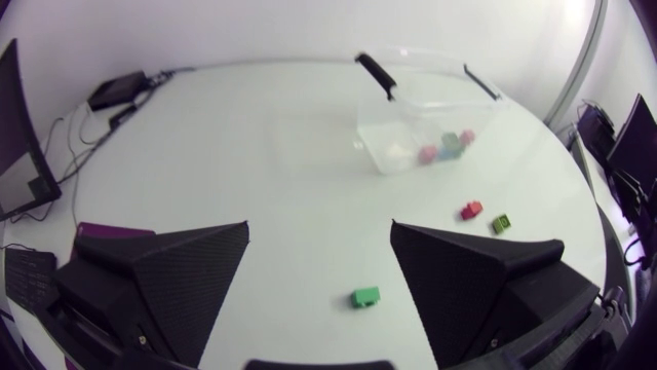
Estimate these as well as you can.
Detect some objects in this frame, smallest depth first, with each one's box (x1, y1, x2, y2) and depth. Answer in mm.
- green toy block: [351, 287, 380, 308]; 258 mm
- clear plastic container: [356, 47, 507, 174]; 272 mm
- green toy block: [492, 215, 511, 234]; 339 mm
- red toy block: [461, 201, 482, 220]; 345 mm
- green toy block: [441, 133, 464, 155]; 382 mm
- red toy block: [459, 130, 475, 146]; 390 mm
- red toy block: [419, 145, 438, 164]; 400 mm

